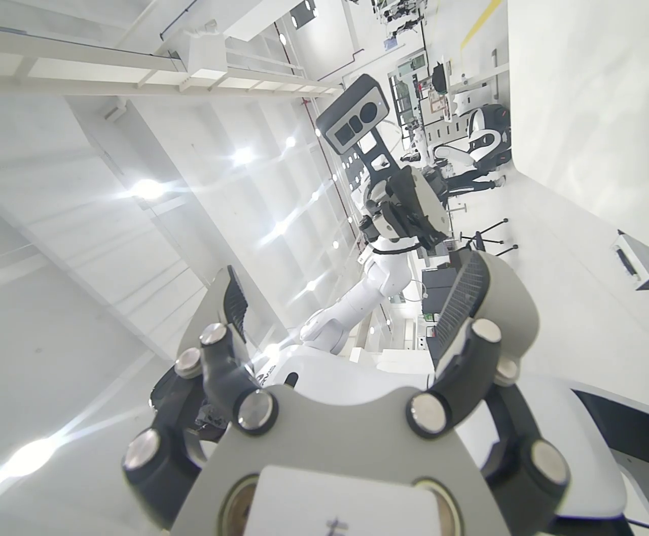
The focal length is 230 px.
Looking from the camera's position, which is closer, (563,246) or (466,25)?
(563,246)

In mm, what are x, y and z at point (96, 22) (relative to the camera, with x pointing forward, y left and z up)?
(3377, 3773, 3474)

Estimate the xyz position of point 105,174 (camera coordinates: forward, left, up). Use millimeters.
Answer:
(3774, 3982, 1267)

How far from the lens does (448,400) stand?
0.060 meters

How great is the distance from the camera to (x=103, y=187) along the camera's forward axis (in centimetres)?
371.5

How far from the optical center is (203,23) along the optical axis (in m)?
3.776

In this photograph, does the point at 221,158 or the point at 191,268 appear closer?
the point at 191,268

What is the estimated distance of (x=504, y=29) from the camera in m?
2.084

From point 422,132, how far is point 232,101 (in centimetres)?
483.1

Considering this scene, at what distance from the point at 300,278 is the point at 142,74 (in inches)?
196.83

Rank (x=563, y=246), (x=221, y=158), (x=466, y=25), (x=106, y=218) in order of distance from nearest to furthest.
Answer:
(x=563, y=246), (x=466, y=25), (x=106, y=218), (x=221, y=158)

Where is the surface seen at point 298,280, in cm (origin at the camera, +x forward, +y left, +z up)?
(616.5, 123.0, -80.4)

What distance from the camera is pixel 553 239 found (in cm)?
196.2

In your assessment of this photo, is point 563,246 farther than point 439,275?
No

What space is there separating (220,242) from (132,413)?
10.365 feet

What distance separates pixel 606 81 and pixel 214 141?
601.8 centimetres

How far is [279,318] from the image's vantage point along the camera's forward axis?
5.601 metres

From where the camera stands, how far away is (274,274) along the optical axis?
18.527ft

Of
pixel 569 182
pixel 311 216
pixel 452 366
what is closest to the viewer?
pixel 452 366

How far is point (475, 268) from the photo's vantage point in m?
0.093

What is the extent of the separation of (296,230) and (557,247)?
537.4 centimetres

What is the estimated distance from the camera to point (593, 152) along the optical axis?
0.291 metres

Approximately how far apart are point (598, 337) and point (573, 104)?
2069 mm
